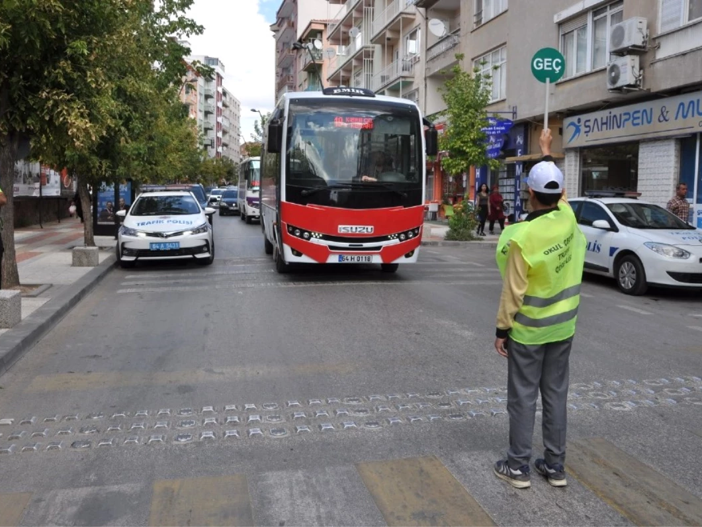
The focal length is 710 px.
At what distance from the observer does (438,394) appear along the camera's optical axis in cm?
574

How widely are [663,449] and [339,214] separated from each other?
7.93m

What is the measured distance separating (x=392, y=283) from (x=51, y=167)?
9063mm

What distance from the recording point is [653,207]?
495 inches

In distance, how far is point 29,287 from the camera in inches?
436

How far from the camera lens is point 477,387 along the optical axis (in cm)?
594

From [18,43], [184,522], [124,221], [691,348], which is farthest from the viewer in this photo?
[124,221]

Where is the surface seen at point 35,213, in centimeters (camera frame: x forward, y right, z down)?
(2961, -1333, -211)

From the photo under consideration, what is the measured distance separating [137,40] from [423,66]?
885 inches

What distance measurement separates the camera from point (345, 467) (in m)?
4.25

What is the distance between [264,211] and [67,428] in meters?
12.2

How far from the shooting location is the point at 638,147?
19.1 metres

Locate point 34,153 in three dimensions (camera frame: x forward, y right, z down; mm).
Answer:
(12081, -5451, -1888)

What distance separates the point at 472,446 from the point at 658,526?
4.31 feet

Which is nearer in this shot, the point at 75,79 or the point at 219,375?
the point at 219,375

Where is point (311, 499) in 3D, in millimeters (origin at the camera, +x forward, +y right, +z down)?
(3794, -210, 1269)

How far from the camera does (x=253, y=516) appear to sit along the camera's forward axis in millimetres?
3594

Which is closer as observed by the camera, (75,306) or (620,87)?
(75,306)

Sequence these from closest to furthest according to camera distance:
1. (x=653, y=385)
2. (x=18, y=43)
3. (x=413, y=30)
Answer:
(x=653, y=385) → (x=18, y=43) → (x=413, y=30)

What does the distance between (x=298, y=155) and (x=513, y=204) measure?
16.2 metres

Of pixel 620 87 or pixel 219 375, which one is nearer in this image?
pixel 219 375

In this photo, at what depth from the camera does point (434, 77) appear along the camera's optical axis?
34.5 metres

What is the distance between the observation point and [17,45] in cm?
952
